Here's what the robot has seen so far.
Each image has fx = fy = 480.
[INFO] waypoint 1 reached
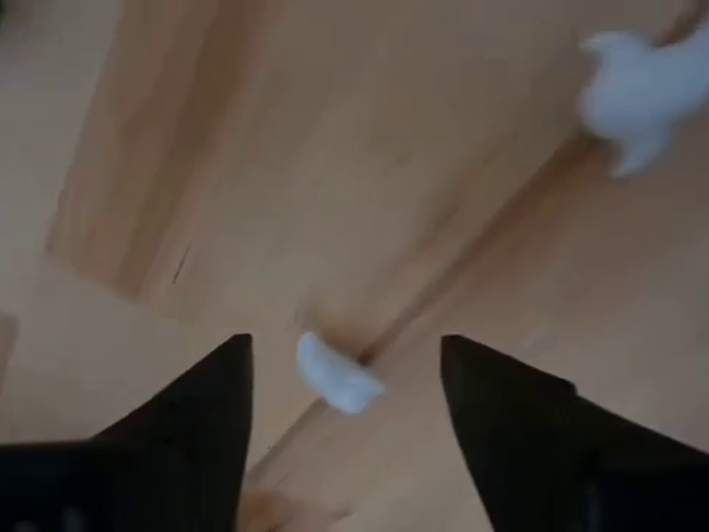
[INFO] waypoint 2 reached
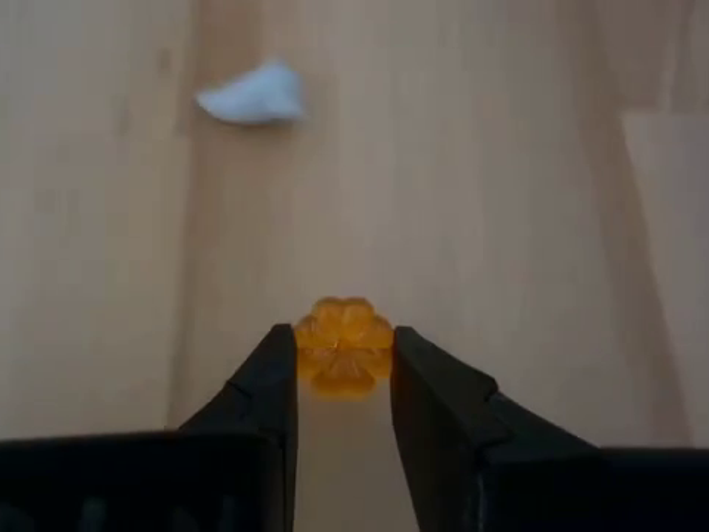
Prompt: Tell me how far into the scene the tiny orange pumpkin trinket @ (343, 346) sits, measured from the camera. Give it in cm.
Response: Roughly 10.5 centimetres.

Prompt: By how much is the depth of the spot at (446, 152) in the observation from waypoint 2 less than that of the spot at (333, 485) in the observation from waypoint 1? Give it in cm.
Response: 3.3 centimetres.

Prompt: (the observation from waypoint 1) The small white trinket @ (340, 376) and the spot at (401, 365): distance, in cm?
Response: Roughly 1.9 centimetres.

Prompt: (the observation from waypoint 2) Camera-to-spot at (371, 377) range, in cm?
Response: Roughly 10.8 centimetres.

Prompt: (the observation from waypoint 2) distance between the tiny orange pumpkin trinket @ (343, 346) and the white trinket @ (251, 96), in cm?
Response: Roughly 8.3 centimetres.

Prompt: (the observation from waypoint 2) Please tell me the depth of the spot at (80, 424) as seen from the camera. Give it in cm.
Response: Roughly 11.6 centimetres.

